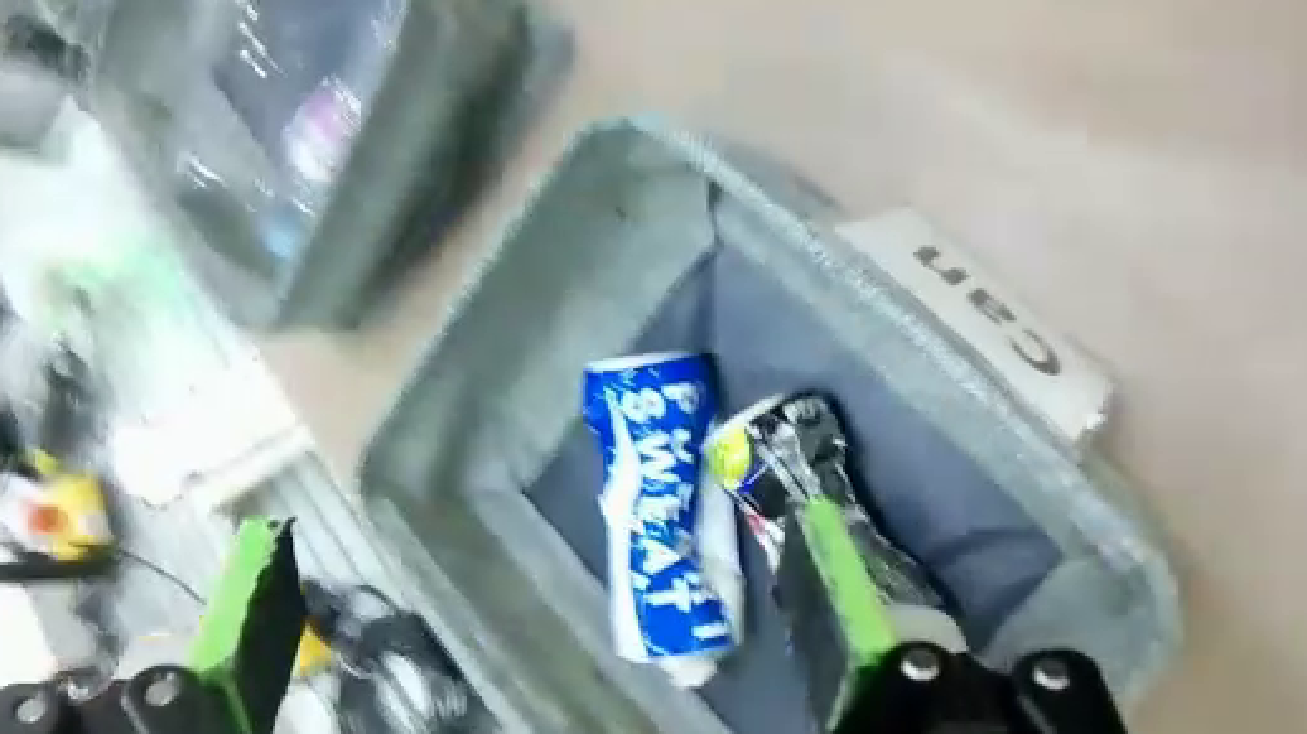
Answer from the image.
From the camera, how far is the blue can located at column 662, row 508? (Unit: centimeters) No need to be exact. Its depth is about 35 cm.
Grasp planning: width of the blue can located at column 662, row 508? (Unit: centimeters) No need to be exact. Probably around 5 cm.
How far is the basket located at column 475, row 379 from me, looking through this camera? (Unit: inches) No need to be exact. 16 in, roughly.
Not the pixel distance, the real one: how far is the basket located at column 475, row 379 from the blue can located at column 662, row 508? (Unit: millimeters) Around 112 mm, point to point.
